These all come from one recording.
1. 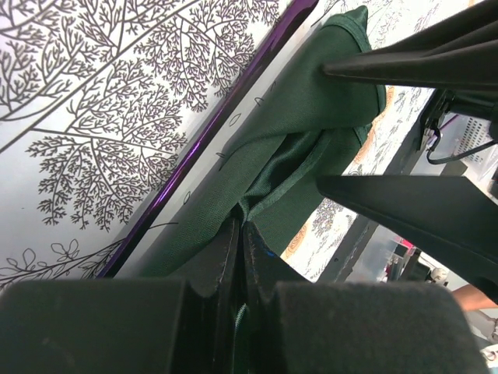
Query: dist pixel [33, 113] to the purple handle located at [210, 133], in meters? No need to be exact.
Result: Approx. 0.06 metres.
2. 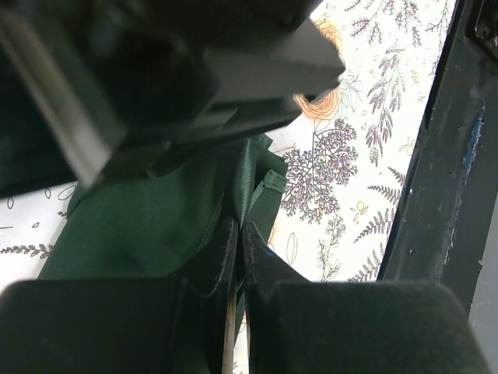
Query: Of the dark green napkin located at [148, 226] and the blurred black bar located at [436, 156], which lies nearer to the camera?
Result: The dark green napkin.
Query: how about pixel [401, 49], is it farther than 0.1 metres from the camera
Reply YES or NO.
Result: YES.
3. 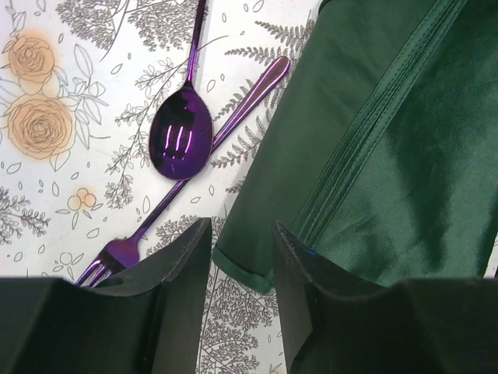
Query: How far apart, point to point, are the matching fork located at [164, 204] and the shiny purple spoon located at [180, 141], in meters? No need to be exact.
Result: Approx. 0.04 metres.
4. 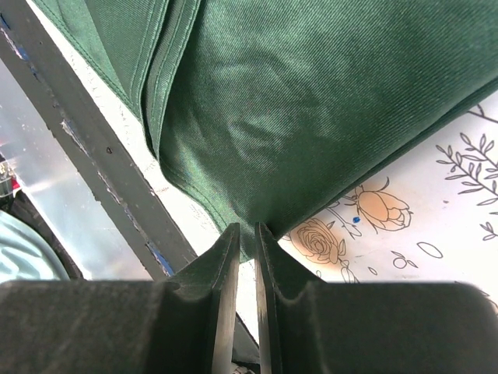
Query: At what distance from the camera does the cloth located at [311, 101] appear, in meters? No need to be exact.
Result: Approx. 0.10 metres.
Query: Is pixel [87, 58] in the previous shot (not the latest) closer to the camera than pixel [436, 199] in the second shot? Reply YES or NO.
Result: YES.
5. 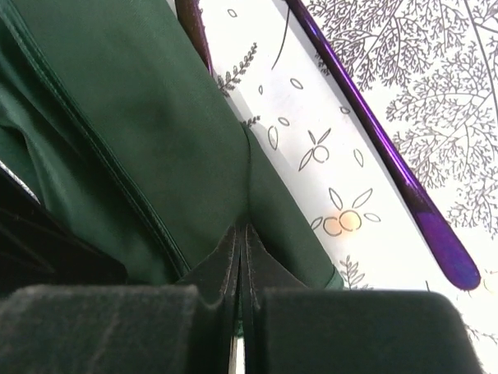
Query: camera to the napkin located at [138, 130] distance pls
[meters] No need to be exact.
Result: Approx. 0.15 metres.
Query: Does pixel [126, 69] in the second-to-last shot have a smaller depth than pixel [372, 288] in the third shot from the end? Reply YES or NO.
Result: NO.
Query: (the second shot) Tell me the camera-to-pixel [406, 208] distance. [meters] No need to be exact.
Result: Approx. 0.25 metres.
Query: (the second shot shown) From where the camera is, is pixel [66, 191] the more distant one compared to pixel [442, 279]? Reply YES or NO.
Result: NO.
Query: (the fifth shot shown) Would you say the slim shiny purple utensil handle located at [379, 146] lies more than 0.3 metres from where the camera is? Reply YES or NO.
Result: NO.
